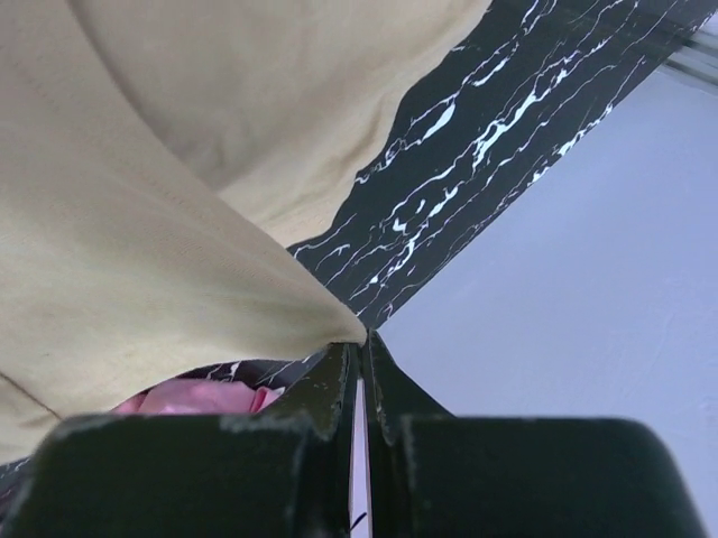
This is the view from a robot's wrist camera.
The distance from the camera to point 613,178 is 0.41 m.
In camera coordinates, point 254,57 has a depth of 0.17 m.
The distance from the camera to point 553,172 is 0.44 m.
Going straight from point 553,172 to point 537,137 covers 0.11 m.
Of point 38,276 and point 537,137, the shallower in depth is point 38,276.
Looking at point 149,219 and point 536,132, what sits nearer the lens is point 149,219.
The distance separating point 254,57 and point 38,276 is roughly 0.12 m.
